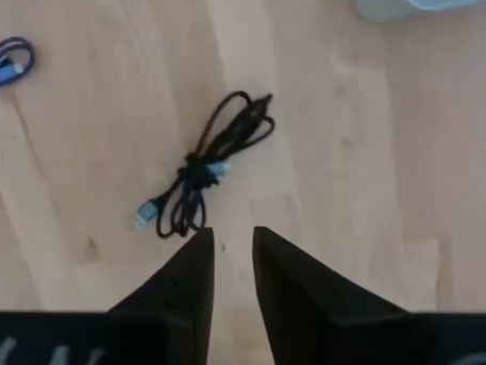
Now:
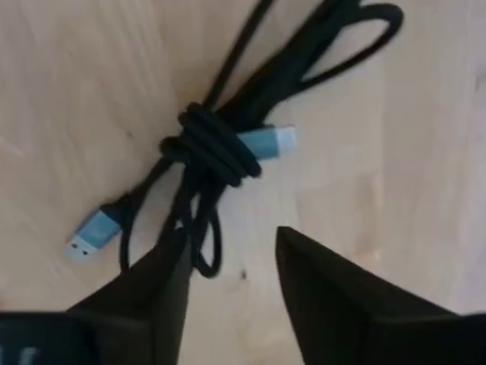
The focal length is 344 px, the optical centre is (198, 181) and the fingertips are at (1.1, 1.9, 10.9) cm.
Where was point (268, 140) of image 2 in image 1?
[219, 167]
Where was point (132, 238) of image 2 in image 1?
[162, 218]
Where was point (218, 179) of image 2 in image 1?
[201, 184]
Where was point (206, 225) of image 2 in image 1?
[193, 203]
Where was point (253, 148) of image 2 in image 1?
[213, 171]
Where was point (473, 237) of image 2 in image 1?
[367, 234]
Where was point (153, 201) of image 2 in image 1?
[173, 198]
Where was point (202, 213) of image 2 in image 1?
[194, 199]
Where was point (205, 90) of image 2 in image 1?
[196, 145]
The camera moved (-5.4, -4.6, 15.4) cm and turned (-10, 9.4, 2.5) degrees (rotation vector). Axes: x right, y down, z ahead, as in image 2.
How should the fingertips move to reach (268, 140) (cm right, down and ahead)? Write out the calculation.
Match in image 1: (219, 167)
Lens distortion: small
Corrected for the turn = (219, 167) rotated by (10, -9.4, -2.5) degrees = (160, 106)
Parallax in x = 160 - 268 = -108 px
Pixels from centre = 160 - 198 = -38 px
Depth = (focal length * move right - pixels from centre * move ahead) / parallax = (344 * (-5.4) - (-38) * 15.4) / (-108) = (-1857.6 - (-585.2)) / (-108) = -1272.4 / (-108) = 11.8 cm
Right of the camera = (x - centre x) * depth / focal length = (268 - 198) * 11.8 / 344 = 2.4 cm
Down from the camera = (y - centre y) * depth / focal length = (140 - 181) * 11.8 / 344 = -1.4 cm
Offset = (right, down, depth) - fingertips = (2.4, -1.4, 11.8) - (1.1, 1.9, 10.9) = (1.3, -3.3, 0.9) cm
Between the fingers? no
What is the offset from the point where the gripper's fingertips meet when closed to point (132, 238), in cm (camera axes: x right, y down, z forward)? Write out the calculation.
Match in image 1: (162, 218)
Lens distortion: small
Corrected for the turn = (162, 218) rotated by (10, -9.4, -2.5) degrees = (104, 161)
Parallax in y = 161 - 238 = -77 px
Pixels from centre = 161 - 181 = -20 px
Depth = (focal length * move down - pixels from centre * move ahead) / parallax = (344 * (-4.6) - (-20) * 15.4) / (-77) = (-1582.4 - (-308)) / (-77) = -1274.4 / (-77) = 16.6 cm
Right of the camera = (x - centre x) * depth / focal length = (132 - 198) * 16.6 / 344 = -3.2 cm
Down from the camera = (y - centre y) * depth / focal length = (238 - 181) * 16.6 / 344 = 2.8 cm
Offset = (right, down, depth) - fingertips = (-3.2, 2.8, 16.6) - (1.1, 1.9, 10.9) = (-4.3, 0.9, 5.7) cm
Between the fingers? no
